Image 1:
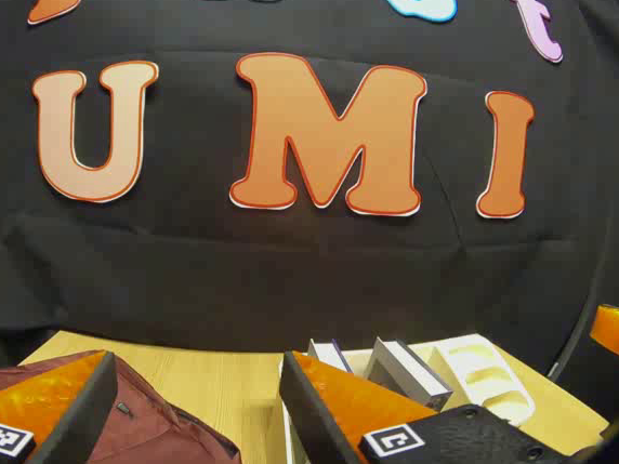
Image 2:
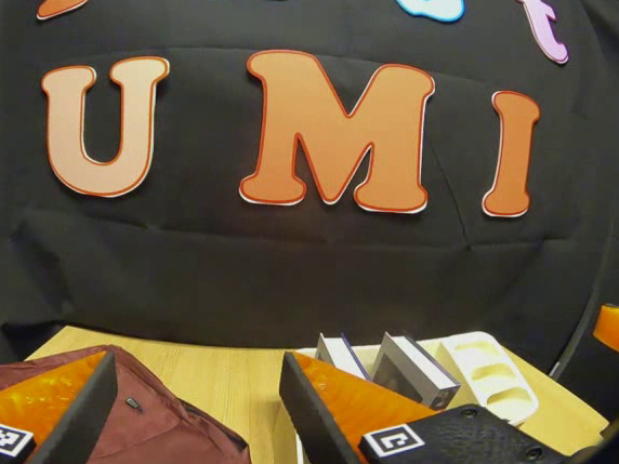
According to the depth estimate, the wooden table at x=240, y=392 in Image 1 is 61.9 cm from the camera.
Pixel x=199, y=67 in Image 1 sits 55.8 cm from the camera.
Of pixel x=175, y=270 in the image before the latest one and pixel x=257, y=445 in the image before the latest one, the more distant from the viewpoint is pixel x=175, y=270 in the image before the latest one.
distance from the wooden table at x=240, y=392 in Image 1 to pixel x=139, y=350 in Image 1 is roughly 27.3 cm
